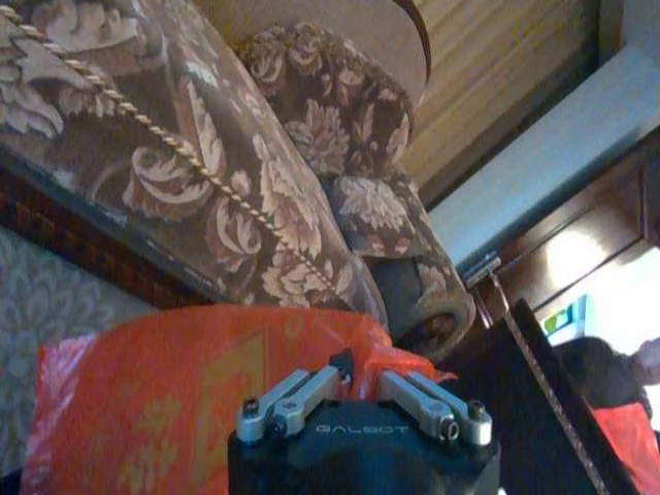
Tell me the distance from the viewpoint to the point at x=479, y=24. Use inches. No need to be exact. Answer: 94 in from the camera.
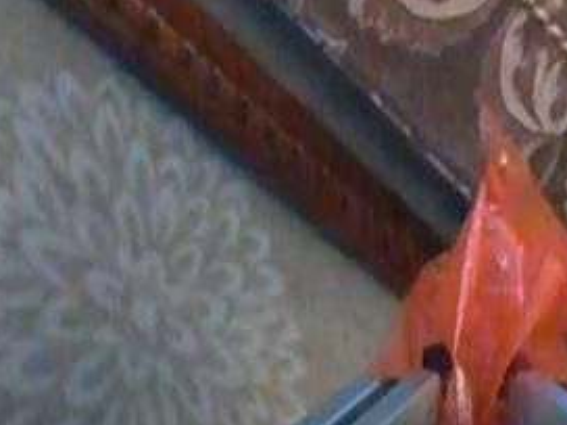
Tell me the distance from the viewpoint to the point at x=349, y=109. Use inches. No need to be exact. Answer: 31 in from the camera.
